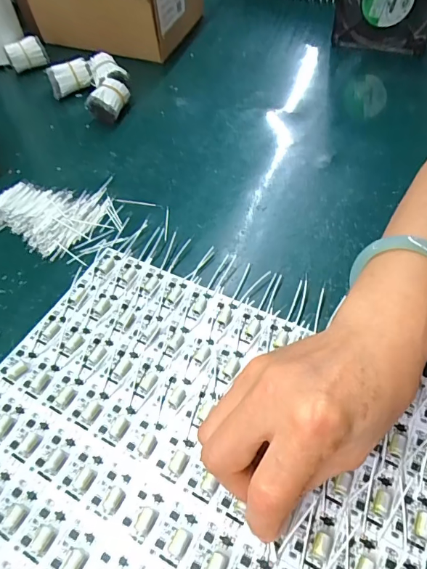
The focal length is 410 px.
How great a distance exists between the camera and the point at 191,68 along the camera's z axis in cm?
53.1

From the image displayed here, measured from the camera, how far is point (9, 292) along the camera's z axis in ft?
1.114

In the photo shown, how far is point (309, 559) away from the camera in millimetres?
220

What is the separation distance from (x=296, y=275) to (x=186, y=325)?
0.322 feet

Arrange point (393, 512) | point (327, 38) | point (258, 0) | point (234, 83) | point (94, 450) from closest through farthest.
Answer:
1. point (393, 512)
2. point (94, 450)
3. point (234, 83)
4. point (327, 38)
5. point (258, 0)

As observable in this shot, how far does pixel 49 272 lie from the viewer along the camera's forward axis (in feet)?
1.144

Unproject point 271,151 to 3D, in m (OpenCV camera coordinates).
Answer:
(0.061, -0.141, 0.436)

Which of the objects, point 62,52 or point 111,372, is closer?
point 111,372

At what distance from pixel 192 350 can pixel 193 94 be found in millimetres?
339

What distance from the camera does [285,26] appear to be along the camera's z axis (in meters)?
0.587

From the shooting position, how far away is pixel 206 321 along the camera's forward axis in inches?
12.38

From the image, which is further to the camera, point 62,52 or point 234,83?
point 62,52

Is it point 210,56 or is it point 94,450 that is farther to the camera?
point 210,56

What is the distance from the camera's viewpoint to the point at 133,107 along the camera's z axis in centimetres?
48.9

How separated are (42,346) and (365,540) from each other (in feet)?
0.796

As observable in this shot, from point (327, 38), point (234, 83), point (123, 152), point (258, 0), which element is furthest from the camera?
point (258, 0)

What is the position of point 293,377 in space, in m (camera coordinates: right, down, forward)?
(0.037, 0.043, 0.190)

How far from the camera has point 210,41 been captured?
22.46 inches

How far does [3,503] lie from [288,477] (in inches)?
6.79

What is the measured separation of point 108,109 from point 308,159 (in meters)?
0.230

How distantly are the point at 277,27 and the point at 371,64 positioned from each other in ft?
0.476

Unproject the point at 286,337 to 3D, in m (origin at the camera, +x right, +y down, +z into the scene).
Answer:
(0.052, 0.038, 0.295)

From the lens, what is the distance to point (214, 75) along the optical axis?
20.19 inches
